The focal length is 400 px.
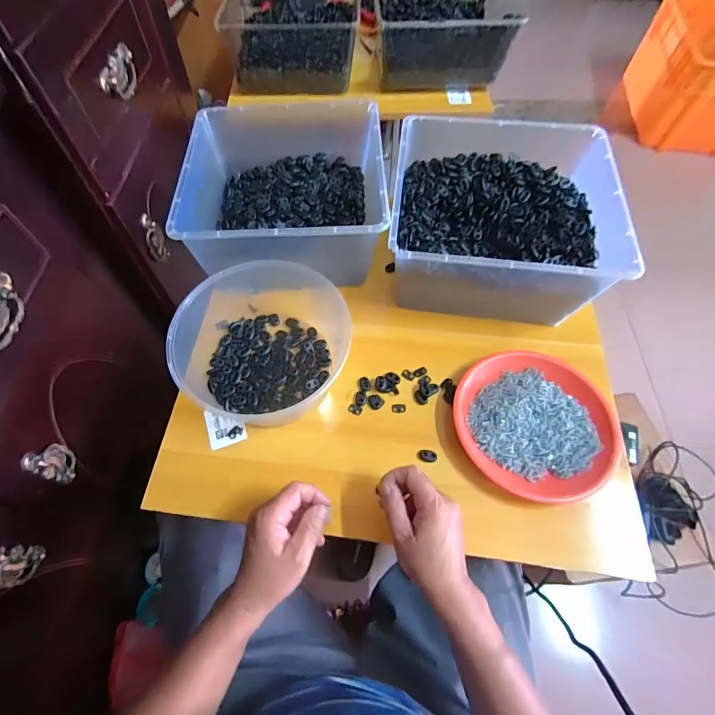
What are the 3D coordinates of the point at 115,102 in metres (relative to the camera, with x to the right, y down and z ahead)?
(-0.311, -0.327, 0.477)

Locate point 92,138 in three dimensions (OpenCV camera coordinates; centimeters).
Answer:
(-31.7, -26.0, 44.1)

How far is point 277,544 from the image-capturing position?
14.99 inches

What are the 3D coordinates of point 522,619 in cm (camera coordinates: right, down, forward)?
(21.0, 34.1, 53.8)

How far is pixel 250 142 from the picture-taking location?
0.692 meters

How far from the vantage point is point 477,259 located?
49.6 centimetres

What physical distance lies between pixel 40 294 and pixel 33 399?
0.123 metres

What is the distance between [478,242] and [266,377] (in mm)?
376

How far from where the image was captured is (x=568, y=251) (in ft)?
1.873

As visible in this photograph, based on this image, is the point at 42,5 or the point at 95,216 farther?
the point at 95,216

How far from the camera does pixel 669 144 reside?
1673mm

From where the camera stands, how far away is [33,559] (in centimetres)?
43.2

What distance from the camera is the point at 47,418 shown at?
0.455 m

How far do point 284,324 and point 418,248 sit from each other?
0.738 feet

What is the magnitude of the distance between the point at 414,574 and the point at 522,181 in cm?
57.8

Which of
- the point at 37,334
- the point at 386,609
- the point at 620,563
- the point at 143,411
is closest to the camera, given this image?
the point at 37,334

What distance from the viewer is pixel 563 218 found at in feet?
1.946

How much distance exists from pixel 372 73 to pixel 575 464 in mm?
1000

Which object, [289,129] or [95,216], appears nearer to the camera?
[95,216]

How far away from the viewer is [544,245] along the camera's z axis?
56.8 cm

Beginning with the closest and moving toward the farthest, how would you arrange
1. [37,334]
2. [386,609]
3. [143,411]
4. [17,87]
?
[17,87] → [37,334] → [386,609] → [143,411]

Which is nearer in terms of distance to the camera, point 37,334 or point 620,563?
point 37,334

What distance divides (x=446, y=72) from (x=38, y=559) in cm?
114.6
